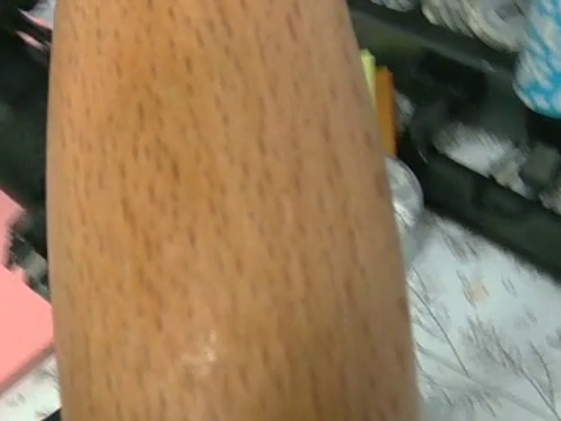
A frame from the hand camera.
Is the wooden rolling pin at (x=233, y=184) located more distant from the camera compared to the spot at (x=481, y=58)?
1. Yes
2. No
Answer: 2.
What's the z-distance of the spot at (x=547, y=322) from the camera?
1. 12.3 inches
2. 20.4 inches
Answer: 1.
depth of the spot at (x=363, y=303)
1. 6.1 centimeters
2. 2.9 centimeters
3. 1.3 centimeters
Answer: 1.
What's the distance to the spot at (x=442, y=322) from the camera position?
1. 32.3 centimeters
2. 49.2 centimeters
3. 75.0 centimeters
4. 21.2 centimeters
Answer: 1.
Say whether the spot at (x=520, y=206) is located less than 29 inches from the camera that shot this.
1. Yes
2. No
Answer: 1.
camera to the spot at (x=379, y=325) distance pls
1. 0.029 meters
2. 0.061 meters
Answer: 2.
